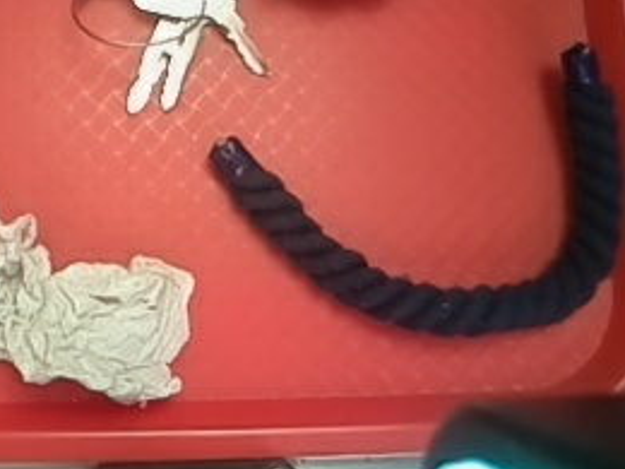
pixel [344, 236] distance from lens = 29.6 cm
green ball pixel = No green ball in view
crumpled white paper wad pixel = [58, 311]
